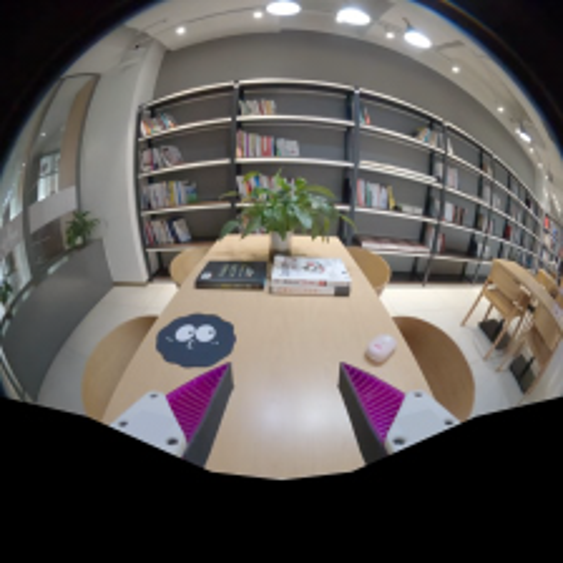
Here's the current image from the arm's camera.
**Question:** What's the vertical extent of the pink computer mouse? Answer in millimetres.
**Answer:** The pink computer mouse stands 33 mm high.

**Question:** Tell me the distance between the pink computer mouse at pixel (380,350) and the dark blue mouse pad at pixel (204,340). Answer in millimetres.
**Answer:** Taking depth into account, the pink computer mouse at pixel (380,350) and the dark blue mouse pad at pixel (204,340) are 420 mm apart.

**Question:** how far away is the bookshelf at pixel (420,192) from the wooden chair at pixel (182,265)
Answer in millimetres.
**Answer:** The real-world distance between the wooden chair at pixel (182,265) and the bookshelf at pixel (420,192) is approximately 2570 mm.

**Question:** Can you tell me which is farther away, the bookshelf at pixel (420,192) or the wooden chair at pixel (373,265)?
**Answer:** Seen from the camera, of the bookshelf at pixel (420,192) and the wooden chair at pixel (373,265) the further one is the bookshelf.

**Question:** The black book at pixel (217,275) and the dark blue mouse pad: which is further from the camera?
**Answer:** In this photo, of the black book at pixel (217,275) and the dark blue mouse pad, the more distant one is the black book.

